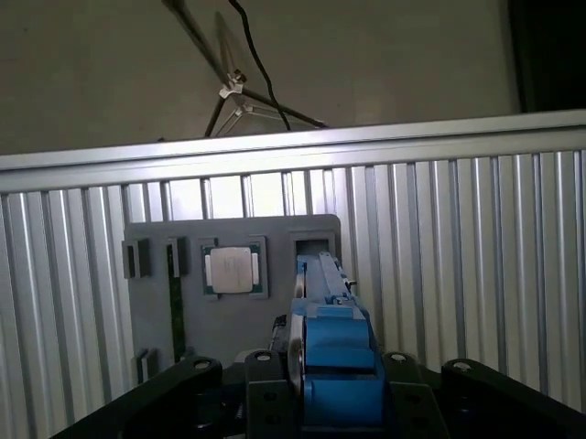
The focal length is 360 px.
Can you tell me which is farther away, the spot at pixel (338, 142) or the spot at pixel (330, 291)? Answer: Of the two, the spot at pixel (338, 142) and the spot at pixel (330, 291), the farther is the spot at pixel (338, 142).
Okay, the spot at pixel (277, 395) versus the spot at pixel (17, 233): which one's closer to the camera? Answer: Of the spot at pixel (277, 395) and the spot at pixel (17, 233), the one in front from the camera's view is the spot at pixel (277, 395).
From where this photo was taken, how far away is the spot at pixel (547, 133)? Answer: Seen from the camera, the spot at pixel (547, 133) lies at a depth of 34.1 cm.
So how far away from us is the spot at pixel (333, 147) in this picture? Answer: The range from the camera to the spot at pixel (333, 147) is 34.4 cm.
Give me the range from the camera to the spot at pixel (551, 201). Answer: The distance from the camera to the spot at pixel (551, 201) comes out to 34.4 cm.
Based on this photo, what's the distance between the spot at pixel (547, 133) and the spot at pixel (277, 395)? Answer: A straight line from the spot at pixel (547, 133) to the spot at pixel (277, 395) would be 38.0 cm long.
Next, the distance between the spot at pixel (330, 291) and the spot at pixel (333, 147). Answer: distance from the spot at pixel (330, 291) to the spot at pixel (333, 147) is roughly 22.4 cm
